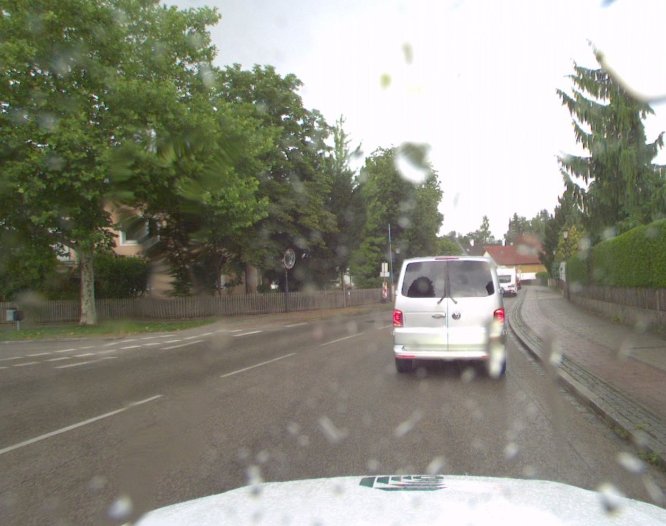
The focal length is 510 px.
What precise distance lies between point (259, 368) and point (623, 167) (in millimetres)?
14639

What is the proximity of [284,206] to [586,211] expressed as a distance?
1331 cm

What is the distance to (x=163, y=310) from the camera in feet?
80.1

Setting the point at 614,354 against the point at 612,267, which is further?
the point at 612,267

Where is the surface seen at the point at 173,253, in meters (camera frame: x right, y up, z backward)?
(-6.49, 0.38, -22.50)

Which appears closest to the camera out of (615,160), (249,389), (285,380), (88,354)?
(249,389)

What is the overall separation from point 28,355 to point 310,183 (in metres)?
13.6

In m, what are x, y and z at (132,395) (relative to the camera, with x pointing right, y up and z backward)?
(-2.80, -1.88, -7.72)

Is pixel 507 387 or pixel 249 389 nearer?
pixel 507 387

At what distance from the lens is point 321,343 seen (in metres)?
13.5

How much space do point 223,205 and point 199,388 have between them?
10.3 m

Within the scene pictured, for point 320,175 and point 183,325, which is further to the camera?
point 320,175

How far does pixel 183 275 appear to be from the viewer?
83.7 feet

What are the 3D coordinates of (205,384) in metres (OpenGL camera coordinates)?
(-1.93, -1.88, -8.27)

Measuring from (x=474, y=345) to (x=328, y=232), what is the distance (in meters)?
18.2

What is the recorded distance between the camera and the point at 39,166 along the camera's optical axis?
15.2 meters

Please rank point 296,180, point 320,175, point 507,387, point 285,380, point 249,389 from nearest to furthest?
1. point 507,387
2. point 249,389
3. point 285,380
4. point 320,175
5. point 296,180

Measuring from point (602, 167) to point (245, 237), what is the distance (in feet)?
49.6

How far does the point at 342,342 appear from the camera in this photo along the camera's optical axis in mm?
13621

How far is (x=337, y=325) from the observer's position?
61.9 ft

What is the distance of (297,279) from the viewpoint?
89.2 feet

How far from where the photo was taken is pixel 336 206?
89.0 feet

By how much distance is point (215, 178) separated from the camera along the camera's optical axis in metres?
17.5
